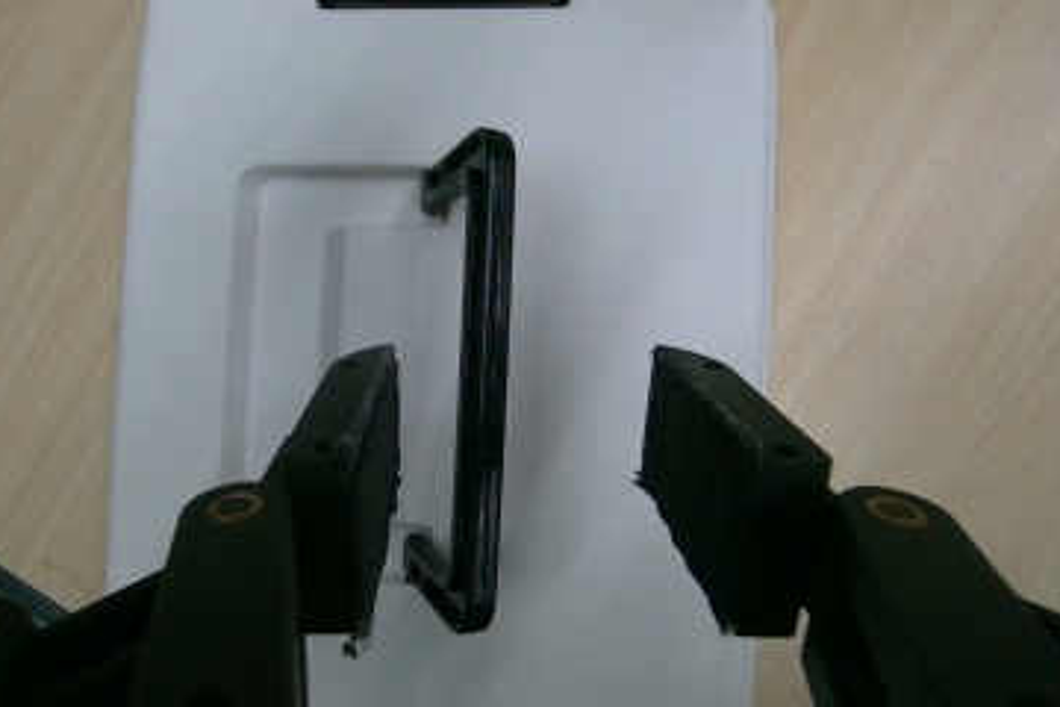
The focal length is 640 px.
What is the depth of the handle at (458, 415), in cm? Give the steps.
Real size: about 10.6 cm
Edges: (448, 625), (472, 134)
Size in the image = sqrt((472 - 448)^2 + (625 - 134)^2) = 492 px
Distance from the camera = focal length * real size / size in the image = 640 * 10.6 / 492 = 13.8 cm
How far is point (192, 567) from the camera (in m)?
0.061
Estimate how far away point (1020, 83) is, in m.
0.181
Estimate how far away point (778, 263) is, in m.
0.186
